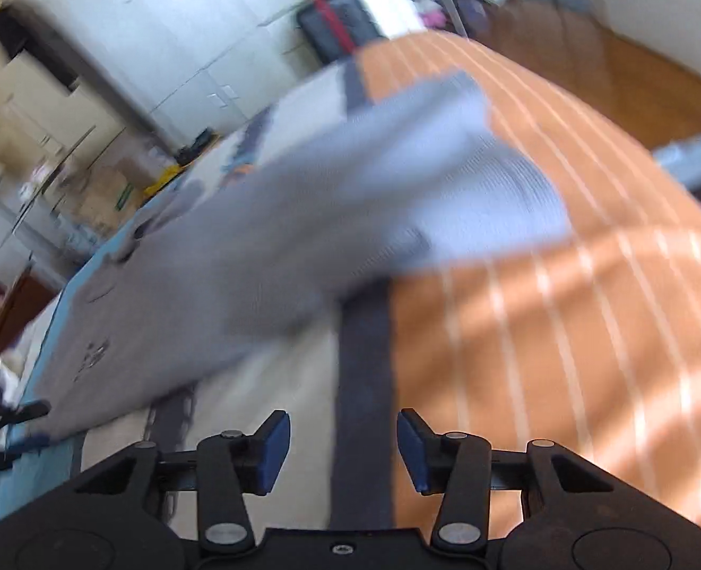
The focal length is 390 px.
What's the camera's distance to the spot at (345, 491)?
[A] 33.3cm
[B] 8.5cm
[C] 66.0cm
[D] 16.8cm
D
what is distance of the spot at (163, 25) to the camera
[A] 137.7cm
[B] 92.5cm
A
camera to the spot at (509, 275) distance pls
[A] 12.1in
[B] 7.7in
B
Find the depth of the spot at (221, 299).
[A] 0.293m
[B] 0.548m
A
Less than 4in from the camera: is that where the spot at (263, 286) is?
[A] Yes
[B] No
B
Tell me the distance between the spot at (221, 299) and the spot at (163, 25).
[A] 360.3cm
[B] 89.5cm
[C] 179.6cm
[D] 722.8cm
C
